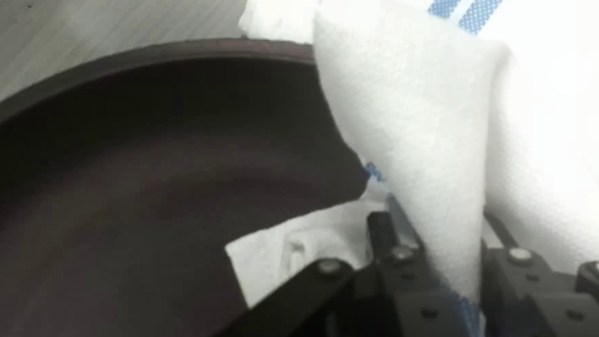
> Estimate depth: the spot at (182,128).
0.202 metres.
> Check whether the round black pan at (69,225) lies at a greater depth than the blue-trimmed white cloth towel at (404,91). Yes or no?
Yes.
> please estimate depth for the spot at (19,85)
0.258 metres.
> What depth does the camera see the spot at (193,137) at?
0.205 metres.
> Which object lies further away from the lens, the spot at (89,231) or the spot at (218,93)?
The spot at (89,231).
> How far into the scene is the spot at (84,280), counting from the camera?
0.222 metres.
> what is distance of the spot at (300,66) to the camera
0.168 metres.
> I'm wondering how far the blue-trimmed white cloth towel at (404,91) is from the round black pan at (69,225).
0.159 metres.
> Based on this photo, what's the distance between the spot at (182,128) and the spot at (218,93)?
0.026 metres.
